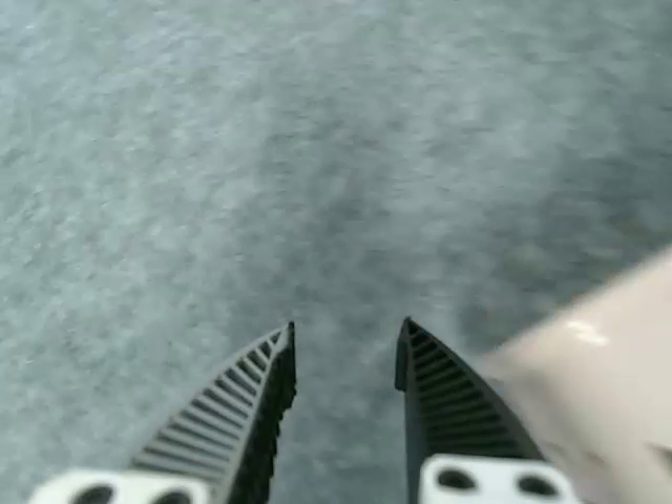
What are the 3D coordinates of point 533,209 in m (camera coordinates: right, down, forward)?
(0.075, -0.017, 0.179)

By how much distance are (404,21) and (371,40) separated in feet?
0.055

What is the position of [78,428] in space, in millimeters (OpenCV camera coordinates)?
(-96, 65, 179)

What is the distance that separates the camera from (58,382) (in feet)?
0.606

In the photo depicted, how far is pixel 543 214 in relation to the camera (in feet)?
0.583

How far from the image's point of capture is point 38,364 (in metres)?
0.188

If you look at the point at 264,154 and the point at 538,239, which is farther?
the point at 264,154

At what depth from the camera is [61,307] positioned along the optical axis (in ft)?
0.634

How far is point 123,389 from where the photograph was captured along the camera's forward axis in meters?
0.180

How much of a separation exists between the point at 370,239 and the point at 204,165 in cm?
7.9

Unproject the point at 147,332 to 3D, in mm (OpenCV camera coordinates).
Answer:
(-73, 30, 185)

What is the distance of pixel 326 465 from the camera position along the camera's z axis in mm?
164

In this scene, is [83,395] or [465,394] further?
[83,395]

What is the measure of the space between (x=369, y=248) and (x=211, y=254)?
0.063 metres

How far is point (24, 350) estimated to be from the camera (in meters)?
0.190

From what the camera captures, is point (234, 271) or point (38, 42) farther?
point (38, 42)

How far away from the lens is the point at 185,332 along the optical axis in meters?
0.183

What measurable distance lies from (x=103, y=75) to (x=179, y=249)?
98 mm

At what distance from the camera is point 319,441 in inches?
6.54

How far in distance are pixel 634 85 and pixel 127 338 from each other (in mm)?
222

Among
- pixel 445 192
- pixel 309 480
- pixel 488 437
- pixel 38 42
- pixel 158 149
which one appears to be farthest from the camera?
pixel 38 42

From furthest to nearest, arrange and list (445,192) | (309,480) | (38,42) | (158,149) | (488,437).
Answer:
(38,42) > (158,149) > (445,192) > (309,480) > (488,437)

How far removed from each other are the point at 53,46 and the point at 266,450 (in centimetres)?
23.2
